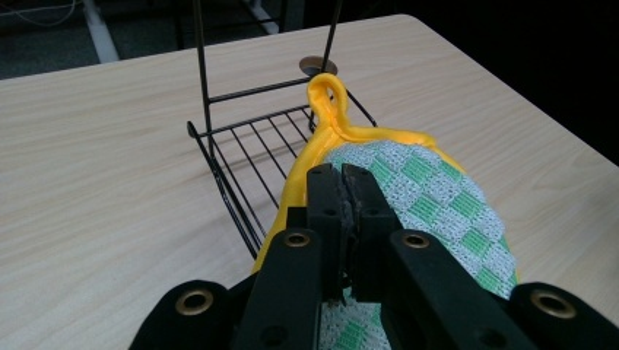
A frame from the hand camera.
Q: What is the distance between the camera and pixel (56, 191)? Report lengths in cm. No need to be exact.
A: ~24 centimetres
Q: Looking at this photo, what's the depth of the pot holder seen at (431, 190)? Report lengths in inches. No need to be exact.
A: ~5 inches
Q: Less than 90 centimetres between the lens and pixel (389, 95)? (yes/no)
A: yes
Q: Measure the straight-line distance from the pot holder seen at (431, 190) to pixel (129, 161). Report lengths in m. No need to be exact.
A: ~0.25 metres
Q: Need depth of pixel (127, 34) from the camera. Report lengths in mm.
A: ~1362 millimetres
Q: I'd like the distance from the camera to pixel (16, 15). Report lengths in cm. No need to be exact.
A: ~131 centimetres
